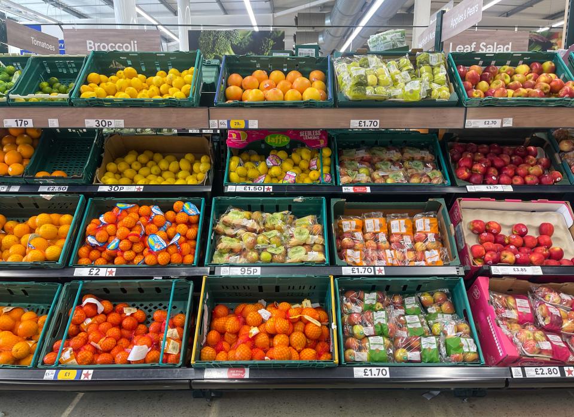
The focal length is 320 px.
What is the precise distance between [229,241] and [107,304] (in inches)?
32.9

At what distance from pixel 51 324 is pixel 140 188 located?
94 centimetres

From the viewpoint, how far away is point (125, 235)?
6.63 ft

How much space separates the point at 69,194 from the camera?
225 centimetres

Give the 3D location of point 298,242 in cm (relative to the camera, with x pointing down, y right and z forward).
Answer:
(22, 8, 206)

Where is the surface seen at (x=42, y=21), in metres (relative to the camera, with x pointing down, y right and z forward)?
(-8.43, -11.07, 14.30)

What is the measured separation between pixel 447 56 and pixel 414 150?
2.30 ft

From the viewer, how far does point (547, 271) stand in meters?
1.91

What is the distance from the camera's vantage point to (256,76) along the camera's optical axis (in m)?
2.21

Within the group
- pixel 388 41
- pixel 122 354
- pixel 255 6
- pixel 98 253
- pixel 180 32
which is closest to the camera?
pixel 122 354

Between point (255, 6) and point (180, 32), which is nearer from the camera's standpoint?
point (180, 32)

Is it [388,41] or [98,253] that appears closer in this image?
[98,253]

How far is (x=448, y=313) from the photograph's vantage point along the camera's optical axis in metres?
1.92

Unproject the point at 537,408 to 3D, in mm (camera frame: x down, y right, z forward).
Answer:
(1179, 1476, 1861)

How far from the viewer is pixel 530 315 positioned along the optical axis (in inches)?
73.9

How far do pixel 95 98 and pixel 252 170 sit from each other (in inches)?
41.8

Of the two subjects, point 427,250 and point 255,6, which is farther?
point 255,6

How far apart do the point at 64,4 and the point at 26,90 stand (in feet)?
47.4

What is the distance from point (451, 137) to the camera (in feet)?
8.33

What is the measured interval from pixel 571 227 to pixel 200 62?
2812 millimetres

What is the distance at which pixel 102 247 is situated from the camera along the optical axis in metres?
2.03

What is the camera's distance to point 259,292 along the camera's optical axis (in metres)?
2.09

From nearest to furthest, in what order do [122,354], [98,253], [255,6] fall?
[122,354] < [98,253] < [255,6]
